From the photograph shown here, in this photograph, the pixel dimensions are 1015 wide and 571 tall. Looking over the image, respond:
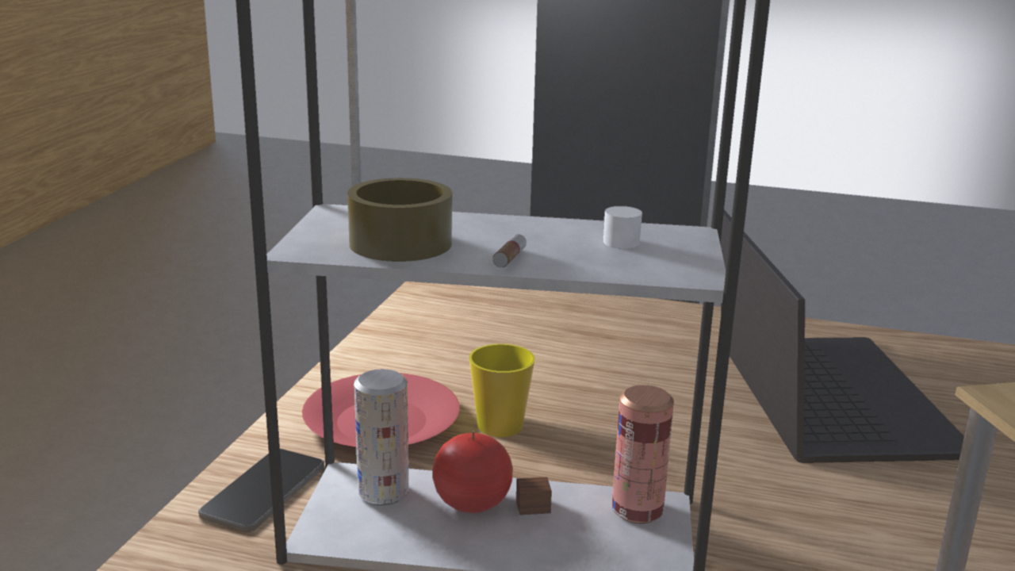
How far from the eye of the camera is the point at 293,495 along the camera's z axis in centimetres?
108.1

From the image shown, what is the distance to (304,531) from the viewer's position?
39.62 inches

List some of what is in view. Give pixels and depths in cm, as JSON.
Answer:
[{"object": "battery", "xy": [509, 251], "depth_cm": 86.4}, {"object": "cup", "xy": [501, 387], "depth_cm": 117.1}]

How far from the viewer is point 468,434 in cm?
104.1

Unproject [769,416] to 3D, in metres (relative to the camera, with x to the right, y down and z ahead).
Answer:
(0.322, 0.161, 1.257)

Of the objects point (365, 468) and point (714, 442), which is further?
point (365, 468)

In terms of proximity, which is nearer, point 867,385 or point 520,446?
point 520,446

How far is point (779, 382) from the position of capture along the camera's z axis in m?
1.196

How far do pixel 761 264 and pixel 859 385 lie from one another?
250mm

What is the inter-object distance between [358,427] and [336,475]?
0.104 meters

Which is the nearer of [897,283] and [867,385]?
[867,385]

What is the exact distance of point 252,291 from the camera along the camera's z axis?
12.379 feet

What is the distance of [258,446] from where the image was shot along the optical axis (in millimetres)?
1175

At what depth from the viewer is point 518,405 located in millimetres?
1193

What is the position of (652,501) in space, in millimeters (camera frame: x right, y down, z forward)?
(144, 216, 1020)

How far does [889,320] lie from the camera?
365.8 centimetres

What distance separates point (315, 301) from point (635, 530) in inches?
110.39

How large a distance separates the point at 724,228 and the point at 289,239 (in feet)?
2.168
